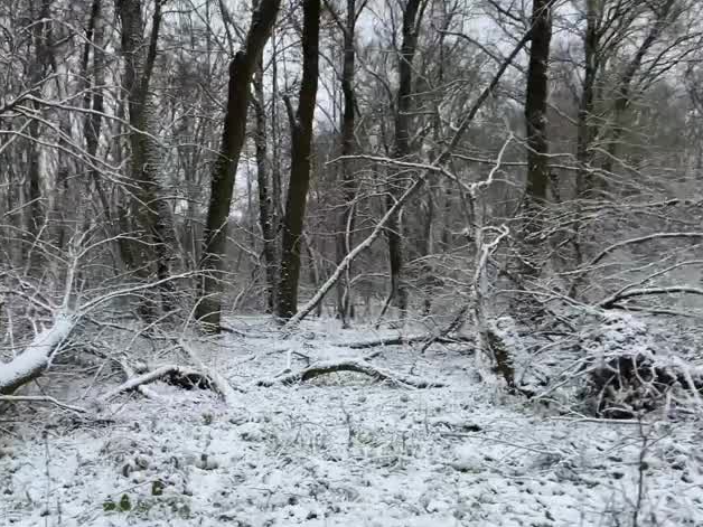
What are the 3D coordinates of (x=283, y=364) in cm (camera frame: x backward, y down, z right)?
(-791, 131, -90)

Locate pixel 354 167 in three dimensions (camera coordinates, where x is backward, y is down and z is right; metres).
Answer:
(-13.39, -1.99, -0.03)

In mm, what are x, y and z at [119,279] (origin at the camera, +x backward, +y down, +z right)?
(-7642, 202, -2991)

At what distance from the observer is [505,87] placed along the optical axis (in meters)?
15.9

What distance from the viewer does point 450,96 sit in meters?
13.3

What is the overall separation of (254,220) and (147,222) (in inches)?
494

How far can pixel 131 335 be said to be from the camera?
6.90 meters

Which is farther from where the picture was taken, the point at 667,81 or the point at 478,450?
the point at 667,81

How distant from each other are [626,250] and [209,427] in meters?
5.25

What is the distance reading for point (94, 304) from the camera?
6151 mm

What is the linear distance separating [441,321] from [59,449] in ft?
18.1

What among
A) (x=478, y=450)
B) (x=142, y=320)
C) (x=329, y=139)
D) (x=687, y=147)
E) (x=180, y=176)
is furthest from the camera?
(x=329, y=139)

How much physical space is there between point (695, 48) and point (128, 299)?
1280 cm

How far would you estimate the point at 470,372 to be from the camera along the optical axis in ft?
26.3

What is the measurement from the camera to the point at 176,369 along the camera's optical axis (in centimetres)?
681

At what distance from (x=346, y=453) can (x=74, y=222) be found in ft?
16.1

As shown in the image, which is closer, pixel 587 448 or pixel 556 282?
pixel 587 448

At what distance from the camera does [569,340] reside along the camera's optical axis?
644 centimetres

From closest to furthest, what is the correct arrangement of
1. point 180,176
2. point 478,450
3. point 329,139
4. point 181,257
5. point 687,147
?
point 478,450
point 181,257
point 687,147
point 180,176
point 329,139

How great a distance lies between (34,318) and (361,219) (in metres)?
8.23

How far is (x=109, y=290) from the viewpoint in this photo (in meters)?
7.02

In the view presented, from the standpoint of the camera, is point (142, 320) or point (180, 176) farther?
point (180, 176)

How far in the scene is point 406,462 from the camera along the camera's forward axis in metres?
4.84
